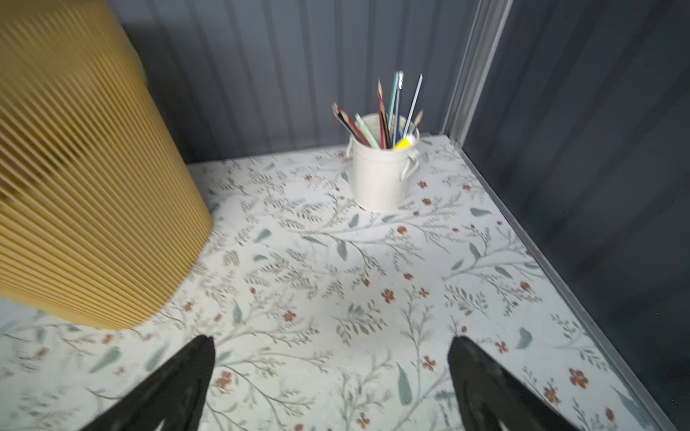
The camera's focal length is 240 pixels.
the spot at pixel [235, 197] vs the spot at pixel [102, 52] closest: The spot at pixel [102, 52].
the spot at pixel [537, 182] camera depth: 37.5 cm.
farther item, the spot at pixel [224, 395] vs the spot at pixel [377, 177]: The spot at pixel [377, 177].
depth reading for the spot at pixel [249, 363]: 27.4 cm.
depth reading for the spot at pixel [164, 411]: 6.8 cm.
range the spot at pixel [377, 177] to the spot at pixel [164, 411]: 32.0 cm.
